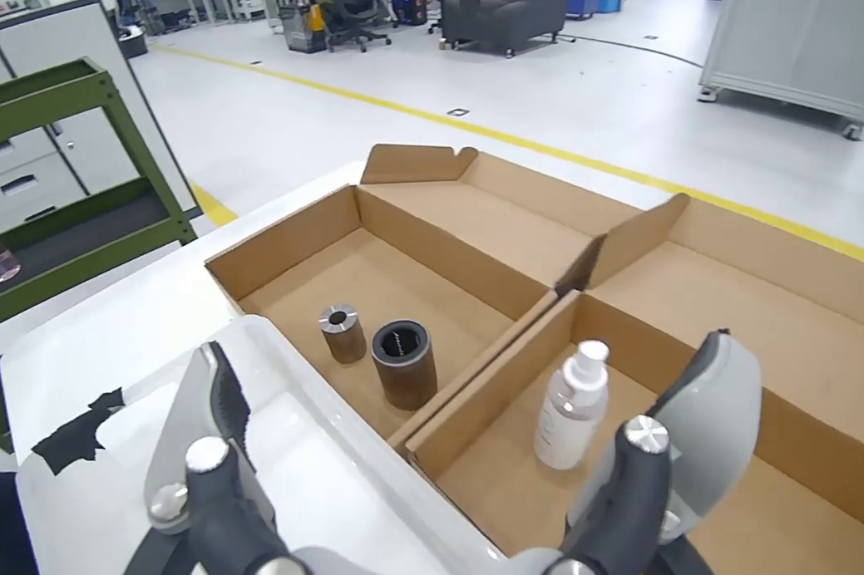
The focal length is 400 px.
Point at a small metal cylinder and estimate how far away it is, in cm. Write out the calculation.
Pixel: (343, 331)
Endpoints: (334, 308), (353, 363)
Size in pixels = sqrt((353 - 334)**2 + (363 - 308)**2) = 58 px
Actual size ~ 5.8 cm
Depth = focal length * actual size / size in pixels = 400 * 5.8 / 58 = 40.0 cm
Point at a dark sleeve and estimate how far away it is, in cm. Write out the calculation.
Pixel: (403, 363)
Endpoints: (377, 373), (433, 357)
Size in pixels = sqrt((433 - 377)**2 + (373 - 357)**2) = 58 px
Actual size ~ 4.8 cm
Depth = focal length * actual size / size in pixels = 400 * 4.8 / 58 = 33.1 cm
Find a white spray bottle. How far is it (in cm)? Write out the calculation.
Pixel: (570, 415)
Endpoints: (544, 397), (604, 412)
Size in pixels = sqrt((604 - 544)**2 + (412 - 397)**2) = 62 px
Actual size ~ 4.0 cm
Depth = focal length * actual size / size in pixels = 400 * 4.0 / 62 = 25.8 cm
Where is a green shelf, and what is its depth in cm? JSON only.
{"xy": [48, 106], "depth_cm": 67.8}
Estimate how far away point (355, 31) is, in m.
3.878
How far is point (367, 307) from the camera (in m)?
0.457
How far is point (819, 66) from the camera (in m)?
1.766
